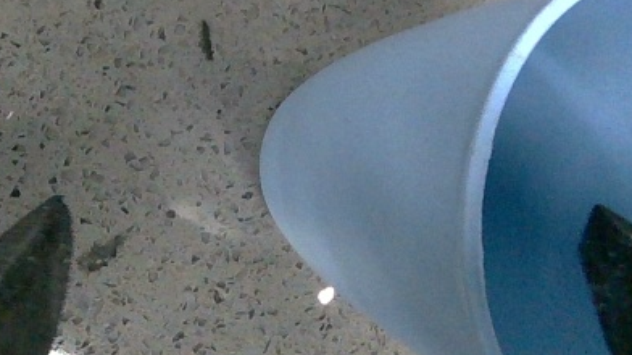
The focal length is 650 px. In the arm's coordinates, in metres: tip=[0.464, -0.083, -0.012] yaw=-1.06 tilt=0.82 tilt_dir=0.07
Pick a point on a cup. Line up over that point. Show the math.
Cup: at (440, 194)
Spot straight below the gripper: (326, 222)
Error right in the image ≈ 0.005 m
Error up in the image ≈ 0.003 m
Image right, in the arm's axes = (cos(yaw), sin(yaw)) = (cos(-1.06), sin(-1.06)) = (0.489, -0.872)
Image up, in the arm's axes = (-sin(yaw), cos(yaw)) = (0.872, 0.489)
Move = error right · image right + error up · image up = 0.005 · (0.489, -0.872) + 0.003 · (0.872, 0.489) = (0.005, -0.003) m
New position = tip + move = (0.464, -0.083) + (0.005, -0.003) = (0.469, -0.086) m
Length of the move = √(0.005² + (-0.003)²) = 0.006 m
Lined up already (within 0.02 m)? 0.006 < 0.02, so yes
